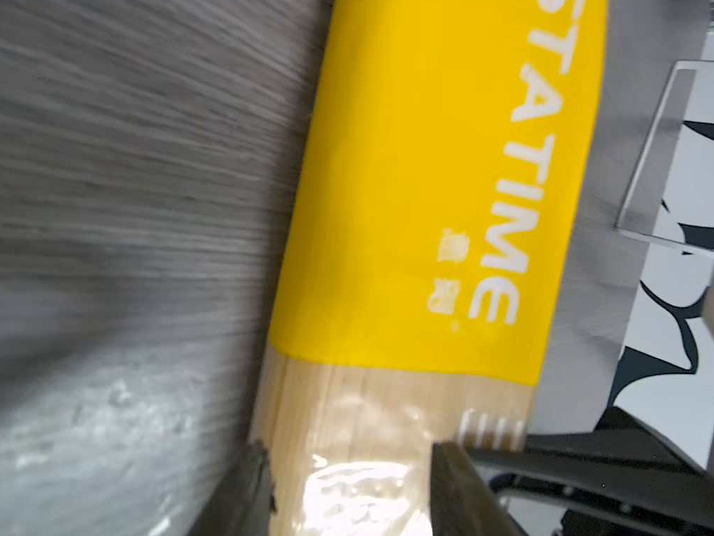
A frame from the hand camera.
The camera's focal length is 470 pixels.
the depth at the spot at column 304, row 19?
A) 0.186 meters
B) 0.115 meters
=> B)
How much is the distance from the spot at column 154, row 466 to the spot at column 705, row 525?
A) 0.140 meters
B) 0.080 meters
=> A)
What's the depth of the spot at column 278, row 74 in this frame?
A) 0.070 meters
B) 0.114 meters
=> B)
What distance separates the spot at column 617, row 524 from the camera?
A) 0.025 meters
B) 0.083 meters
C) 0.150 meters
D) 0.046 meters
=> C)
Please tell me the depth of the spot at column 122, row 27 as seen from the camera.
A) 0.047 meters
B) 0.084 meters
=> B)
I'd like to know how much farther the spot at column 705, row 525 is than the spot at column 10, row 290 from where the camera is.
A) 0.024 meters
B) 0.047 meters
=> B)
